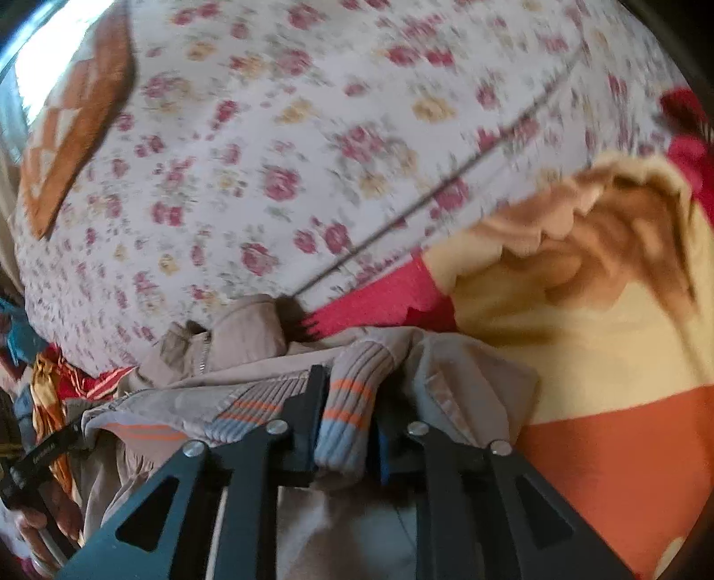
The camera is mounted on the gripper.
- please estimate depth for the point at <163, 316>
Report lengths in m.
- The depth is 0.25 m.
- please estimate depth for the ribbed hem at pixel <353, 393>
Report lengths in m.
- The depth is 0.09 m.
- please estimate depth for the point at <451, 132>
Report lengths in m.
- The depth is 0.14 m.
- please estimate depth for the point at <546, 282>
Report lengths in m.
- The depth is 0.13 m.
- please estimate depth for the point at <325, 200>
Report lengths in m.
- The depth is 0.18 m.
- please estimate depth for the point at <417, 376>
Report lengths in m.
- The depth is 0.10 m.
